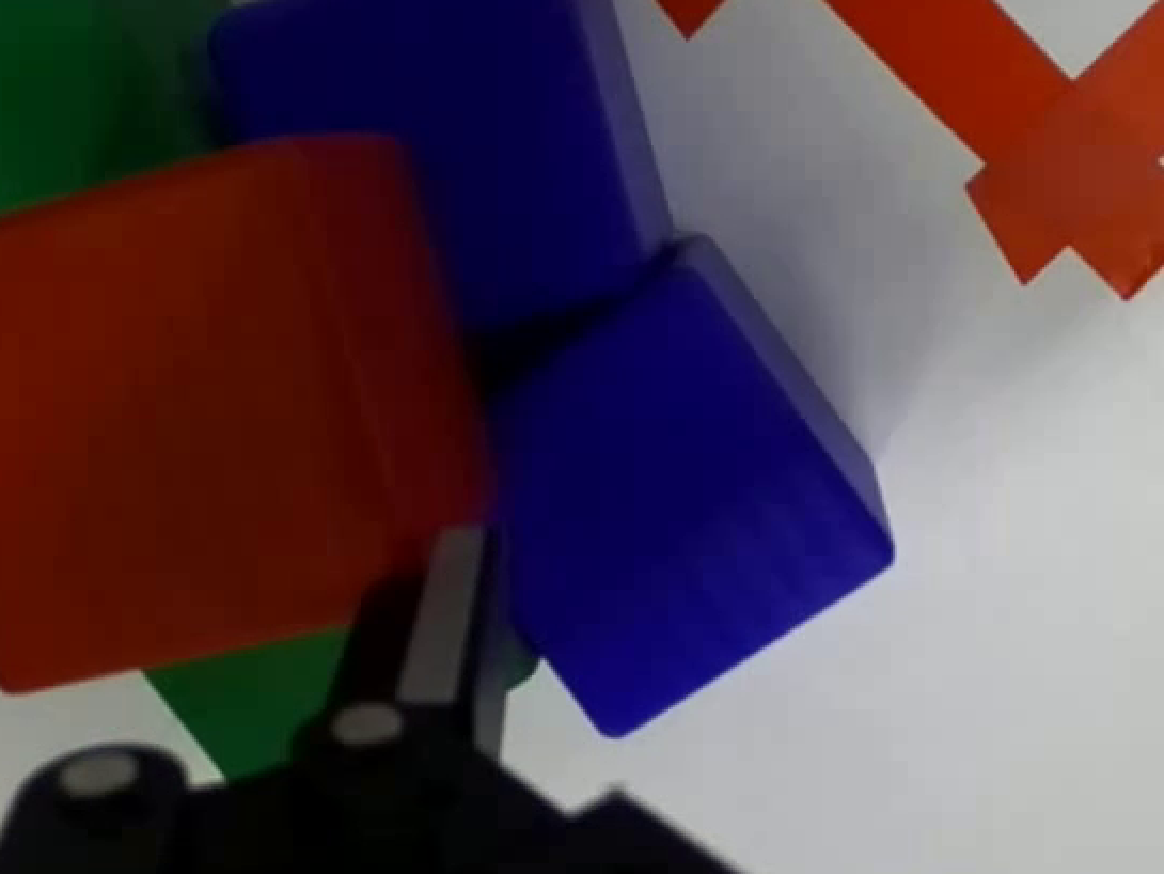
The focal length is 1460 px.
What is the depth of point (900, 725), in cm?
25.2
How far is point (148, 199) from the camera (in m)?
0.147
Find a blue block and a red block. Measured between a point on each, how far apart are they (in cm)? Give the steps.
Blue block: at (695, 526), depth ~ 19.7 cm
Red block: at (174, 355), depth ~ 15.0 cm
Gap in the image plane ~ 6.0 cm
Depth gap = 19.7 - 15.0 = 4.7 cm
Straight-line distance = sqrt(gap in the image plane**2 + depth gap**2) = sqrt(6.0**2 + 4.7**2) = 7.6 cm
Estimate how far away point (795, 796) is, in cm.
25.7
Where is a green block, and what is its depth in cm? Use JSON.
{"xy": [30, 95], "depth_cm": 19.5}
